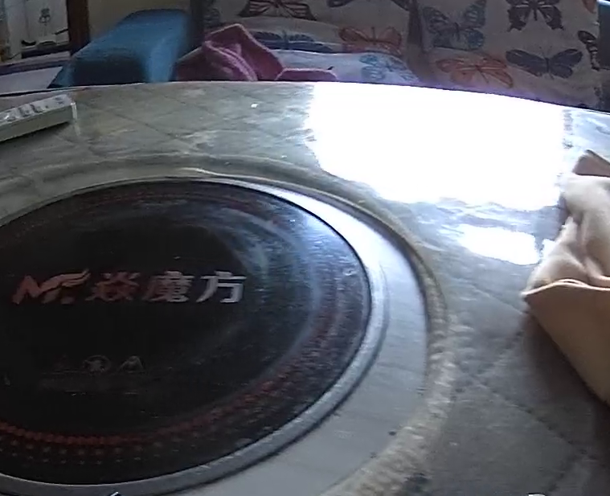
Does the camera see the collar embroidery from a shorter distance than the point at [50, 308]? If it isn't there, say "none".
none
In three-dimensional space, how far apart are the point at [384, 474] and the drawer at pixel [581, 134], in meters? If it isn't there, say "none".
none
